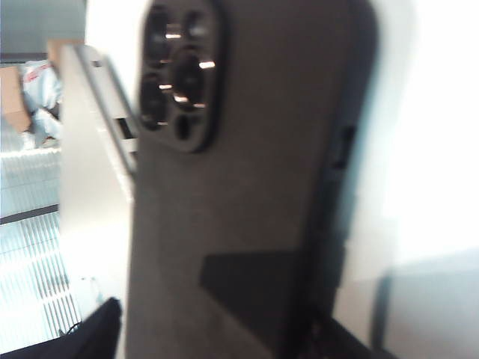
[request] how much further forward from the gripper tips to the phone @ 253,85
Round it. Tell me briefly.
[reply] Approximately 0.02m.
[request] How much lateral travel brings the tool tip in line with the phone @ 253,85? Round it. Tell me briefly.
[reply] That's 0.01m right.
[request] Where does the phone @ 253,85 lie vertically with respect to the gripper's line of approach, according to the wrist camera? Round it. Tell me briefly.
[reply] Go 0.06m up.
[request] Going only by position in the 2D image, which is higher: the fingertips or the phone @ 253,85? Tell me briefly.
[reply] The phone @ 253,85 is higher in the 2D image.
